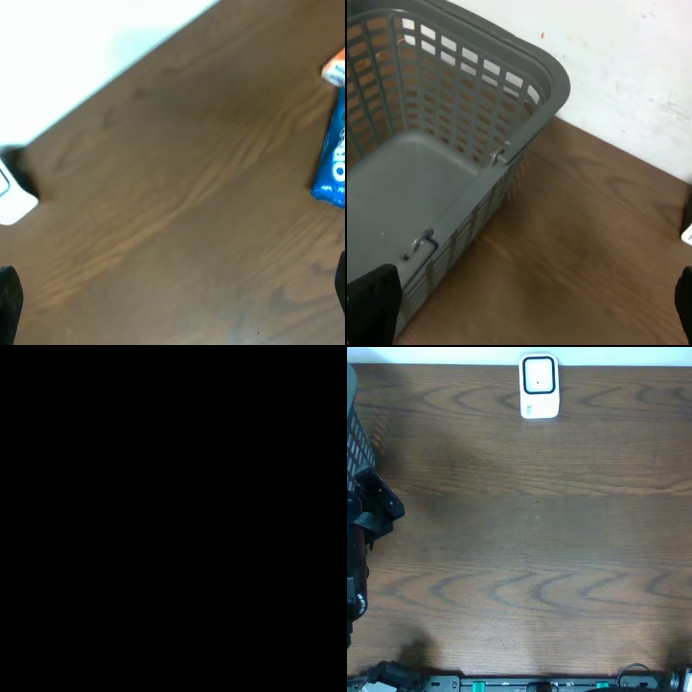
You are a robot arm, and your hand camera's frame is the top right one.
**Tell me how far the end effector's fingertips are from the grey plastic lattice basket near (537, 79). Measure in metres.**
0.318 metres

